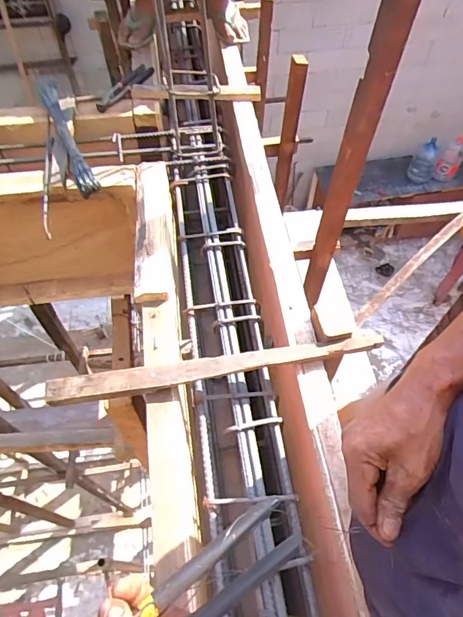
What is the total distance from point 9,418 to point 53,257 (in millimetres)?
1331

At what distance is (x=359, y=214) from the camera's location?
9.042ft

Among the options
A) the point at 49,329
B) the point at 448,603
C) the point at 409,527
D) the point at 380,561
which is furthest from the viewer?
the point at 49,329

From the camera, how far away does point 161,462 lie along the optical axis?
67.7 cm

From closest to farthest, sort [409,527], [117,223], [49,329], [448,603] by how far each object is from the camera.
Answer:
1. [448,603]
2. [409,527]
3. [117,223]
4. [49,329]

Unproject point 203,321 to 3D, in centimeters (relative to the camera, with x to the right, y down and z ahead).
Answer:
(-7.3, 3.4, 110.5)

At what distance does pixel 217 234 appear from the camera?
894mm

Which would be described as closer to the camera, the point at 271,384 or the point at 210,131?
the point at 271,384

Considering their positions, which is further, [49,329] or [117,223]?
[49,329]

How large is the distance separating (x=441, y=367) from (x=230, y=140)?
842 millimetres

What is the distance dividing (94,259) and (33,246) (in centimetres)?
15.4

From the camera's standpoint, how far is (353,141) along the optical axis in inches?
43.13

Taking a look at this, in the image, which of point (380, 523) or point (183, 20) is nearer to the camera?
point (380, 523)

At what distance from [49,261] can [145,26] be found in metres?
0.680

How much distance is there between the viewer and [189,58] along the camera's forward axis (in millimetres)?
1245

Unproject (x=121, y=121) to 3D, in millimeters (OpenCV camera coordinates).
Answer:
(-266, -453, 1030)

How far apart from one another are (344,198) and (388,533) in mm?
1039

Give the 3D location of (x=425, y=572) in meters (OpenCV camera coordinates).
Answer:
(0.163, 0.221, 0.357)

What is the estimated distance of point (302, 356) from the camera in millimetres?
685

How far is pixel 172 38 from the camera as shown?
1.303m

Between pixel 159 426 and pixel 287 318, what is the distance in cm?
28.4

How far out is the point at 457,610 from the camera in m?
0.321

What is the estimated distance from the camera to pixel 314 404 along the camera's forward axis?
2.281 ft
